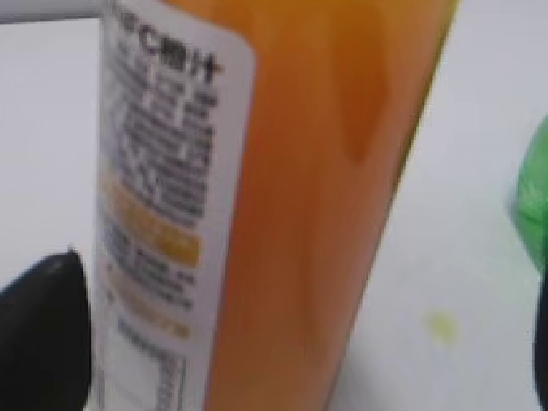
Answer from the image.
Question: Where is the bottle near (281, 112) left-right relative to the gripper fingers, and how far in mm?
Answer: left: 4

Question: on the wrist cam picture how far up or down is the bottle near (281, 112) from where the fingers aim
(in mm)
Answer: up: 38

